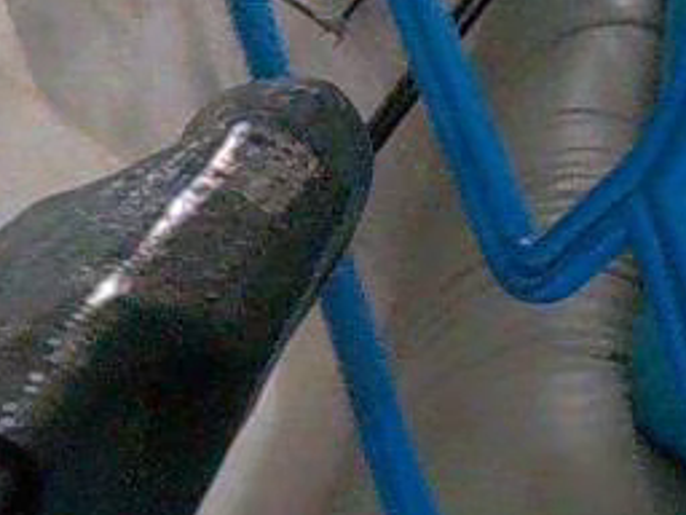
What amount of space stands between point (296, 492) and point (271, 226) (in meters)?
0.836

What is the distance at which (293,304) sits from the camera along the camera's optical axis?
0.076m

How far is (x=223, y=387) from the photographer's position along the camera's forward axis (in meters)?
0.070

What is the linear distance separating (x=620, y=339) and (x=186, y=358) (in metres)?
0.550

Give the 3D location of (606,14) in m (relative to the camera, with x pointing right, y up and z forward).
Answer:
(0.198, 0.183, 0.810)

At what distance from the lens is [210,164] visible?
0.077 metres

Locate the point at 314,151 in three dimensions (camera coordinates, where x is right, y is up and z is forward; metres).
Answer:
(-0.002, 0.008, 0.085)

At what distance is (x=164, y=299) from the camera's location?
0.215 ft

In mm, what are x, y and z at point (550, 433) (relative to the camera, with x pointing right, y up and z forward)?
(107, -91, 553)

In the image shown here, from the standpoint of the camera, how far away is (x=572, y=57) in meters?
0.793

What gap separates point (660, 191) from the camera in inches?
5.02

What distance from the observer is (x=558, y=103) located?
765mm

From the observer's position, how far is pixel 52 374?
6.0 cm

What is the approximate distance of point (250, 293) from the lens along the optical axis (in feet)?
0.232
